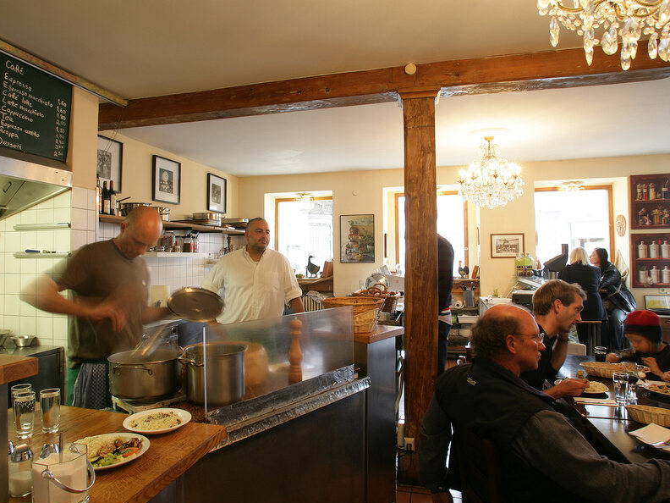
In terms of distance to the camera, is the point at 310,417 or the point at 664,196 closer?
the point at 310,417

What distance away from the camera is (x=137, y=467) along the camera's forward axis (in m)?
1.26

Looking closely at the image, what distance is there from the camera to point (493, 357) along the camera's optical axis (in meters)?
1.84

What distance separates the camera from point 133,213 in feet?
8.15

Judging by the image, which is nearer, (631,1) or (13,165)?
(631,1)

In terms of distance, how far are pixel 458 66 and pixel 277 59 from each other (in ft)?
4.22

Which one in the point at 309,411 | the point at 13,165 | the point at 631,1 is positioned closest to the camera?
the point at 631,1

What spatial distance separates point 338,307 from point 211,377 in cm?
90

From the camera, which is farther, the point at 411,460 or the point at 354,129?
the point at 354,129

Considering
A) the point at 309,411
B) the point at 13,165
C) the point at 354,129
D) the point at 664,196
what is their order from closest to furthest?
1. the point at 309,411
2. the point at 13,165
3. the point at 354,129
4. the point at 664,196

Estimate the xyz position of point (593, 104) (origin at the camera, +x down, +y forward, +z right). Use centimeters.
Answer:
(-137, 429, 239)

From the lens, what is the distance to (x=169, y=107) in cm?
373

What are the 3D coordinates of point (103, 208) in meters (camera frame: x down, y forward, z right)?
(-0.38, 3.91, -2.09)

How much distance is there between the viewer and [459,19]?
2.70 metres

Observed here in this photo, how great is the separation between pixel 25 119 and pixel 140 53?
891 mm

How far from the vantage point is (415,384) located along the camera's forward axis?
3.22m

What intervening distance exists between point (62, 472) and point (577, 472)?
149cm

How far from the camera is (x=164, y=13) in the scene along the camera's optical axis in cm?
251

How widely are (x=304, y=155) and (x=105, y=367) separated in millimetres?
4146

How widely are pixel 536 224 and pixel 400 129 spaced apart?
345 cm

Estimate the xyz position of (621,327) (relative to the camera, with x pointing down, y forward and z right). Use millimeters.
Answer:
(918, 5694, 3471)

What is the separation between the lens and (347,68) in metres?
3.34

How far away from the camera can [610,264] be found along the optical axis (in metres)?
5.88
